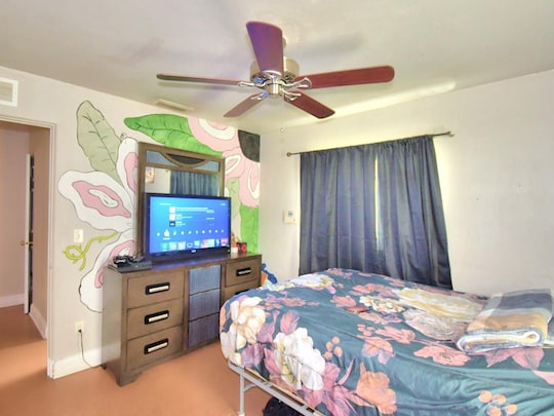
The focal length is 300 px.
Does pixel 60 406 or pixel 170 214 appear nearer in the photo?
pixel 60 406

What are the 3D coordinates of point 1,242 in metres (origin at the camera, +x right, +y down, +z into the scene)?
(-3.68, 0.46, 3.87)

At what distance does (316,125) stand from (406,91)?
112 cm

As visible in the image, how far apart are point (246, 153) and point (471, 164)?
2.51 meters

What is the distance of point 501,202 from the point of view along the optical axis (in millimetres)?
2361

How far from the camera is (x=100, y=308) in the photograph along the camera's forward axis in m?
2.68

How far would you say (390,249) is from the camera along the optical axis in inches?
110

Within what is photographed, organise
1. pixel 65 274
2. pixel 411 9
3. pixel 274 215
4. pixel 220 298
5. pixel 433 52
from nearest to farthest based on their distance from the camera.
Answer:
pixel 411 9, pixel 433 52, pixel 65 274, pixel 220 298, pixel 274 215

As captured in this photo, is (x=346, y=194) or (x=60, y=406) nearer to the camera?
(x=60, y=406)

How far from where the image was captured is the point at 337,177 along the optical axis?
3.19 metres

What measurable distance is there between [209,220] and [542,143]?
2952 mm

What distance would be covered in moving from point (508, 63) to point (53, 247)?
12.2 feet

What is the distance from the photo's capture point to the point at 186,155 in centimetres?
325

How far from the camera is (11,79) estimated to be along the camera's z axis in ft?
7.12

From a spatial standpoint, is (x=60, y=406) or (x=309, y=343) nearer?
(x=309, y=343)

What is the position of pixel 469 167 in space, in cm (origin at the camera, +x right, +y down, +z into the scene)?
(160, -34, 250)

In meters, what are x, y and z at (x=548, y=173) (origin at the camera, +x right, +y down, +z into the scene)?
(1.97, -0.25, 2.19)

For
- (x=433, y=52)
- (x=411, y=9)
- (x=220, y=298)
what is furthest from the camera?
(x=220, y=298)

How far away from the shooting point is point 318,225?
335 centimetres

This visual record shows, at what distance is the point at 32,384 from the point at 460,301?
330cm

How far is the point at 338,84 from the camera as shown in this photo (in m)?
1.64

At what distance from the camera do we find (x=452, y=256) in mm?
2579

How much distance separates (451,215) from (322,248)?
130 cm
